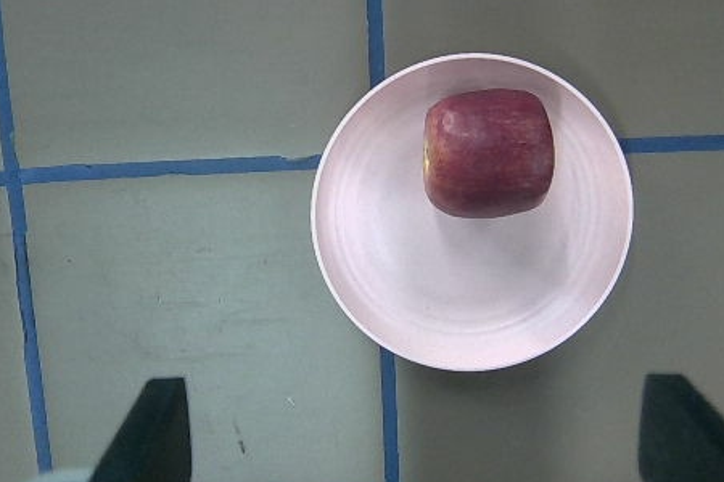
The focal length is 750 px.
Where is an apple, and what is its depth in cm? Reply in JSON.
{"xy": [488, 153], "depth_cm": 39.7}
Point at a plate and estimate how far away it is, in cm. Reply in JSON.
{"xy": [475, 307], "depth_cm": 48.9}
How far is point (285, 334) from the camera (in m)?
0.500
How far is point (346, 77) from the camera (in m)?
0.473
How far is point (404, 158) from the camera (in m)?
0.475
